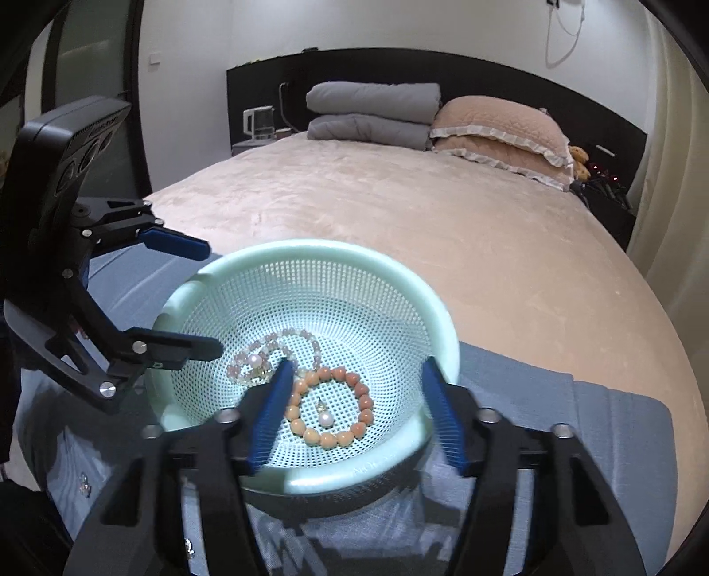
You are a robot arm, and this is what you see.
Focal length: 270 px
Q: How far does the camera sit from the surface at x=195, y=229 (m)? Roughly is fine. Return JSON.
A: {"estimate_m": 0.41}
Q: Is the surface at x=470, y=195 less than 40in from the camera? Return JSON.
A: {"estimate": true}
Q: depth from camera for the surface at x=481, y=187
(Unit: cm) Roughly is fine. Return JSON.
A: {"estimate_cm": 66}
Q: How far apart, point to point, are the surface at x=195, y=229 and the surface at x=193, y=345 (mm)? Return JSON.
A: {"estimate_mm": 380}
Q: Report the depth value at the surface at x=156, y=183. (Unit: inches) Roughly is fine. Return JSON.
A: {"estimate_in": 53}
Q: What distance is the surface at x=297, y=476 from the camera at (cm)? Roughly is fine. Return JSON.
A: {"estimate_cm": 10}
